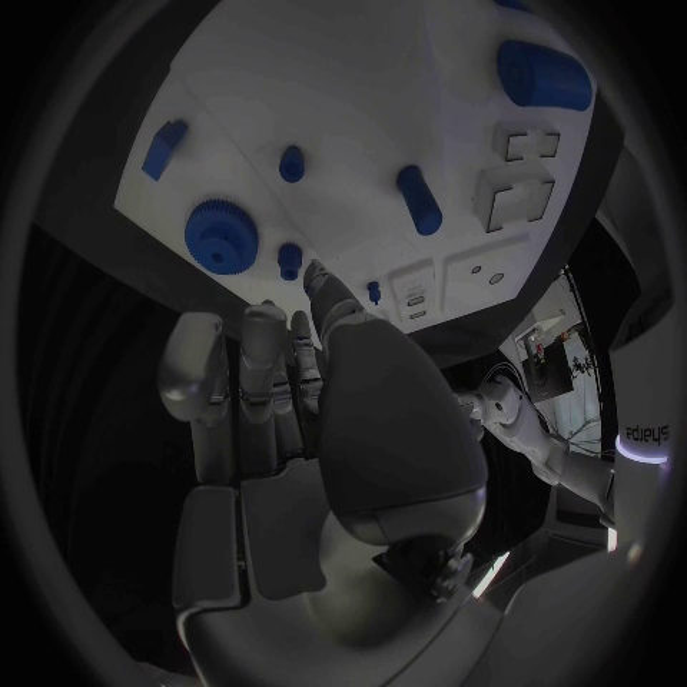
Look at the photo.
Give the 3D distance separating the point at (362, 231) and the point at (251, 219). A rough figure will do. About 9 centimetres.
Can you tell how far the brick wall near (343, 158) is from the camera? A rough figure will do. Not in the image.
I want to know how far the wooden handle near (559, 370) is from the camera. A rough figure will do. Not in the image.
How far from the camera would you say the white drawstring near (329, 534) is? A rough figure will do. Not visible.
